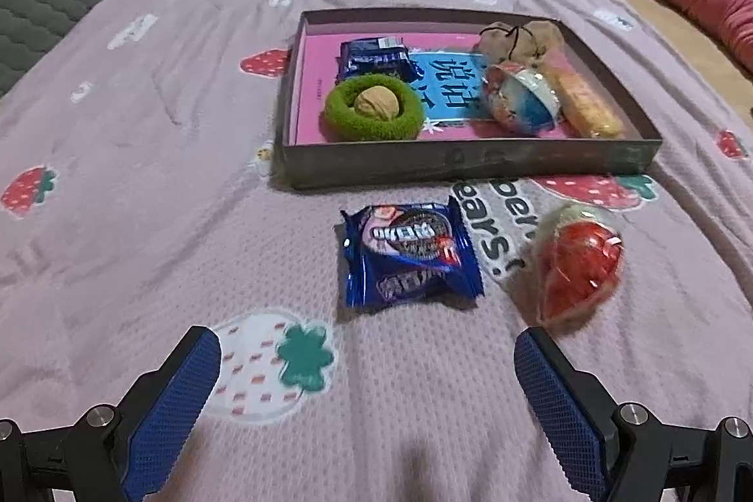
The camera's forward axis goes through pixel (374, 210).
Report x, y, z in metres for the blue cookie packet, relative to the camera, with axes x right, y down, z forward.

0.019, 0.017, 0.202

